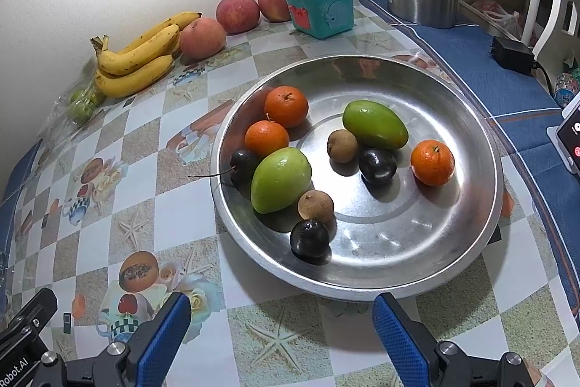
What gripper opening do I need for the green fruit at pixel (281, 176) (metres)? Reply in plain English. For the green fruit at pixel (281, 176), the width is 0.048 m.
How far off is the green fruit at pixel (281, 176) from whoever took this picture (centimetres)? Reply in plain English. From where the picture was taken, the green fruit at pixel (281, 176) is about 17.8 cm away.
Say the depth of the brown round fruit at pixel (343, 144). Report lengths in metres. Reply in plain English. From the viewpoint of this photo, the brown round fruit at pixel (343, 144) is 0.189 m away.
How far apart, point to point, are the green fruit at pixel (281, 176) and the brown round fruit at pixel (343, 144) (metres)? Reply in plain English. The vector from the green fruit at pixel (281, 176) to the brown round fruit at pixel (343, 144) has a length of 0.056 m.
